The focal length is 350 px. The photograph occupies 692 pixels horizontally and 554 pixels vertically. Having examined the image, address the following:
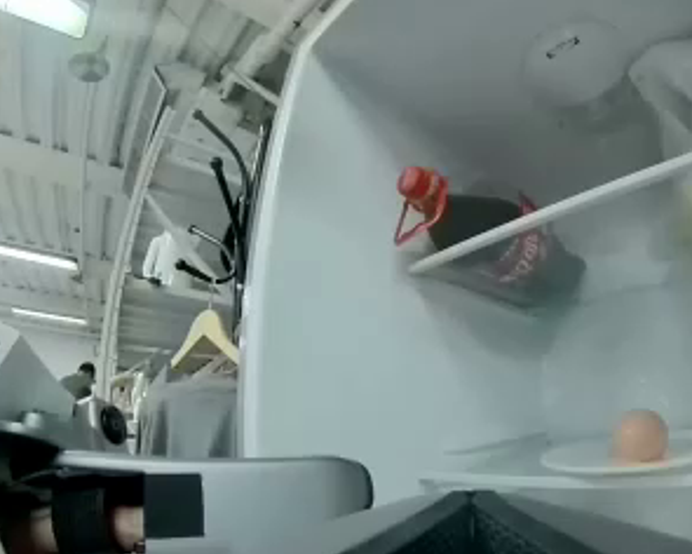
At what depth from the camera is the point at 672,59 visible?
0.230m

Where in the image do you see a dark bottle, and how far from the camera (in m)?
(463, 214), 0.319 m

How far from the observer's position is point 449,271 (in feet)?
1.213

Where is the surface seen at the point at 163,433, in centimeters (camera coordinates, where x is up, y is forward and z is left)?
(-28.4, 66.7, 37.2)

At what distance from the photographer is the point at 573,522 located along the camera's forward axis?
6.3 cm

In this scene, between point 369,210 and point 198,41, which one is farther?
point 198,41

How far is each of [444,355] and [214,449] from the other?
1.344 ft

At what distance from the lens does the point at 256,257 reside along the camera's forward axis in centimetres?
29.5

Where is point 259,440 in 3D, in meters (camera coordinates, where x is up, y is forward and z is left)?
(-0.107, 0.234, 0.063)

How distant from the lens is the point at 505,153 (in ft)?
1.508

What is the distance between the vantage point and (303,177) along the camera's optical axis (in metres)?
0.328

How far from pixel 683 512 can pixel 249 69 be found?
2.380 m

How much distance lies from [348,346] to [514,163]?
36.9 centimetres

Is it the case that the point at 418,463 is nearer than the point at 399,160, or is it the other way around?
the point at 418,463

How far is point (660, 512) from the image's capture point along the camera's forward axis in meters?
0.264

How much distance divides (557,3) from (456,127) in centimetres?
19.7

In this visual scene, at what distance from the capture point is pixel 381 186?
1.247 ft

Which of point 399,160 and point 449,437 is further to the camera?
point 399,160
